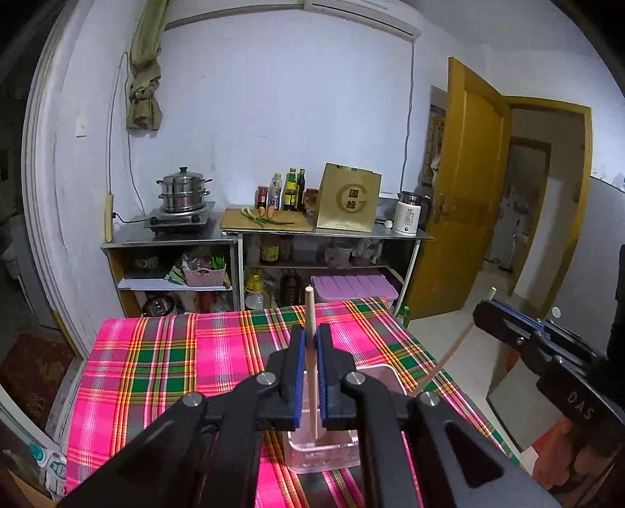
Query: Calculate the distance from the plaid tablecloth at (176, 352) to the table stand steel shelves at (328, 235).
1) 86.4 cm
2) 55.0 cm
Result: 1) 86.4 cm
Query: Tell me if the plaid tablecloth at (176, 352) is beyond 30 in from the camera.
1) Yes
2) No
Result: 2) No
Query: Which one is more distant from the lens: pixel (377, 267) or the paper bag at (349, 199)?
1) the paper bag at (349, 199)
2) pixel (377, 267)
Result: 2) pixel (377, 267)
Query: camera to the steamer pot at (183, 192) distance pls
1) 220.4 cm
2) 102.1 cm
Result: 2) 102.1 cm
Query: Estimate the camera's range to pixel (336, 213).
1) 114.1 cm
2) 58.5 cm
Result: 1) 114.1 cm
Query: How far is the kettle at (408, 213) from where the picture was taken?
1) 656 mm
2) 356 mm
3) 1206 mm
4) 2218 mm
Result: 3) 1206 mm
